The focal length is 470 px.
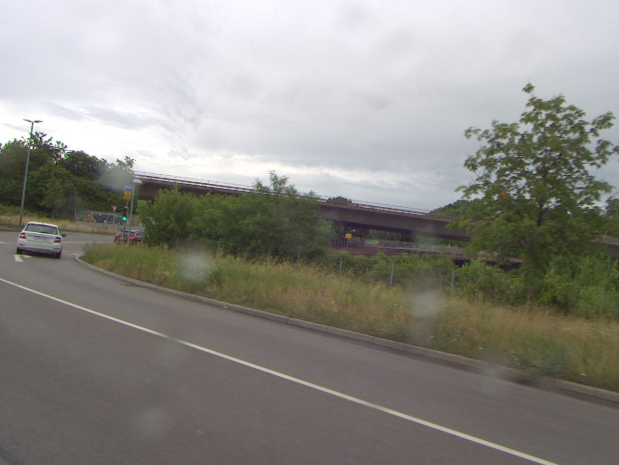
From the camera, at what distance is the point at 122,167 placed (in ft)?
245

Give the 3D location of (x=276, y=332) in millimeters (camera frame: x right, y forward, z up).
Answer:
(-632, 9080, -1883)

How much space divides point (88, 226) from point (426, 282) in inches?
1895

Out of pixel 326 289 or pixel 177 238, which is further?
pixel 177 238

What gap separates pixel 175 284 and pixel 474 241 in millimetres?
8494

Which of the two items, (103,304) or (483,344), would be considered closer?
(483,344)

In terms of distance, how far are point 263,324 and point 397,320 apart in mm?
2986

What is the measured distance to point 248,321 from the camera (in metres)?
10.1

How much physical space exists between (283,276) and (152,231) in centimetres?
2108

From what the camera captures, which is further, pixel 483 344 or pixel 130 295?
pixel 130 295

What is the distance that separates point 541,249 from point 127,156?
245 feet

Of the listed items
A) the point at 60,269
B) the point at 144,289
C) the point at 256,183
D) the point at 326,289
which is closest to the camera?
the point at 326,289

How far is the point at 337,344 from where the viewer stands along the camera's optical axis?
8.64 meters

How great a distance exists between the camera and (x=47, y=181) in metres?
61.8

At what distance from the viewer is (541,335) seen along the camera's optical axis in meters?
8.46

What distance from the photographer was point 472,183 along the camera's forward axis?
11918mm

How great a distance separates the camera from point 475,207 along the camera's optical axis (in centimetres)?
1100

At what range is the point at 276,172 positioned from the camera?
23322 millimetres

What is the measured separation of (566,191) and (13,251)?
22767 mm

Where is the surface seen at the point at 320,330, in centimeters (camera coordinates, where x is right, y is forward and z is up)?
(25, 998, -203)

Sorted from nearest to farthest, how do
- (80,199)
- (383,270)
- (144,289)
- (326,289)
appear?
(326,289) → (144,289) → (383,270) → (80,199)

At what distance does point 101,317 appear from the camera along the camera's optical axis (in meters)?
8.18

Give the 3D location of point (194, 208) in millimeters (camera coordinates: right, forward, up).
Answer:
(-7857, 32975, 1523)
